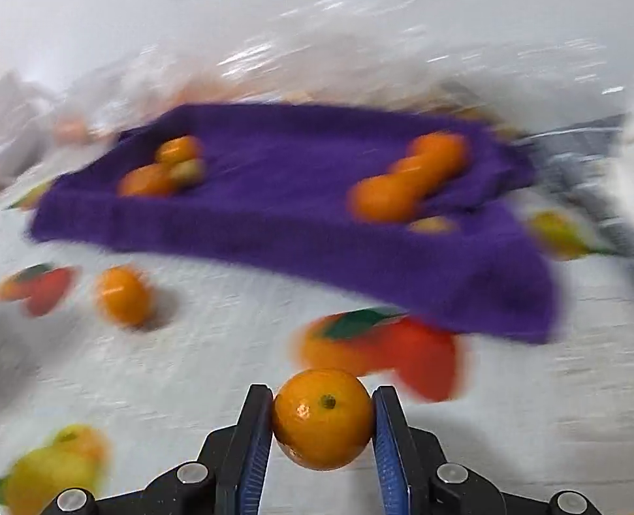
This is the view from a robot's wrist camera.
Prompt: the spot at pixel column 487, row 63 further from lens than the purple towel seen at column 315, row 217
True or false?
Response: true

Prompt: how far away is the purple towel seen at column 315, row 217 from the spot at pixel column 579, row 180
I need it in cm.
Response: Best guess: 21.6 centimetres.

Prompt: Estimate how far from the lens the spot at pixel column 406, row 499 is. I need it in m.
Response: 0.064 metres from the camera.

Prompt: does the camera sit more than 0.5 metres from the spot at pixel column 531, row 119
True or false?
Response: false

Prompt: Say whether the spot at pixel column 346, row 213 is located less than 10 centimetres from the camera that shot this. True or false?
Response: false

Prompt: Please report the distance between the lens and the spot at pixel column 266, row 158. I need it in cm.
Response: It's about 35.7 centimetres away.

